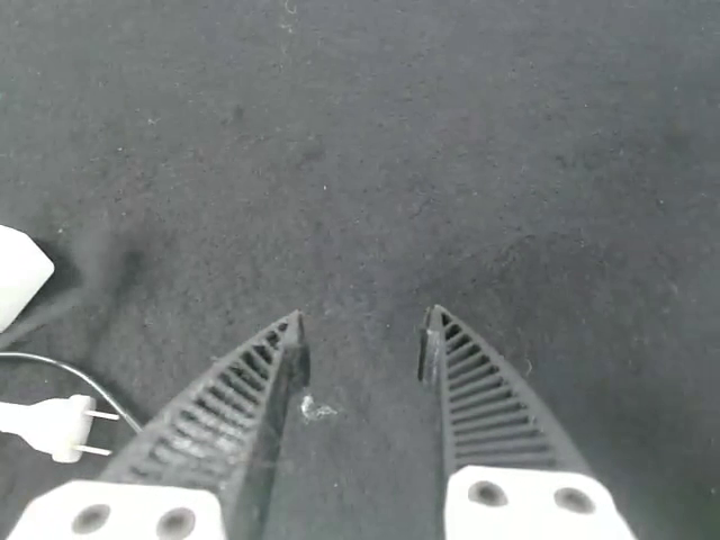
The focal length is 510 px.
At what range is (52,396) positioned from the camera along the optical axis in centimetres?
20.6

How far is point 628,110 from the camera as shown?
198 millimetres

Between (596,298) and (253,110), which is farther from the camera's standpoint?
(253,110)

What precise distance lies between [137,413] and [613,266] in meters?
0.183

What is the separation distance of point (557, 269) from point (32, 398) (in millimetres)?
211

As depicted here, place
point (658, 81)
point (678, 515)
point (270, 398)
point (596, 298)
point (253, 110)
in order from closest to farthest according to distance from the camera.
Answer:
point (270, 398) → point (678, 515) → point (596, 298) → point (658, 81) → point (253, 110)

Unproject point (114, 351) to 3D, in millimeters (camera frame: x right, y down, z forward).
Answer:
(-97, 36, 207)

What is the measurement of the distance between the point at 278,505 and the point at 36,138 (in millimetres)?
215

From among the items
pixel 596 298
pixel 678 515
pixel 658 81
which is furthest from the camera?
pixel 658 81

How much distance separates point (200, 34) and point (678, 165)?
225mm

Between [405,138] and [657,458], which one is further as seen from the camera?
[405,138]

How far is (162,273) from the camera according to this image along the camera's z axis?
0.215 meters

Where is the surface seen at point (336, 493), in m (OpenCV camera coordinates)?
(-0.006, 0.077, 0.172)

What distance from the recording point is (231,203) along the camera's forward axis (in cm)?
22.1

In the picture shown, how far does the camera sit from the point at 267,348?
11.8 cm

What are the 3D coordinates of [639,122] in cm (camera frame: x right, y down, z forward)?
(10.9, -5.4, 19.6)

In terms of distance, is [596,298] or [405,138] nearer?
[596,298]

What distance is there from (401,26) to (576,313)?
0.492 ft

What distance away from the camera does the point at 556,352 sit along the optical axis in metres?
0.173

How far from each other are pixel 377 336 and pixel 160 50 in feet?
0.623

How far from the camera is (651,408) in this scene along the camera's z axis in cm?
16.1

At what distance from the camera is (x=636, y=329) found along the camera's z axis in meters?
0.170

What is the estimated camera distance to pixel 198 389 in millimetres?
101
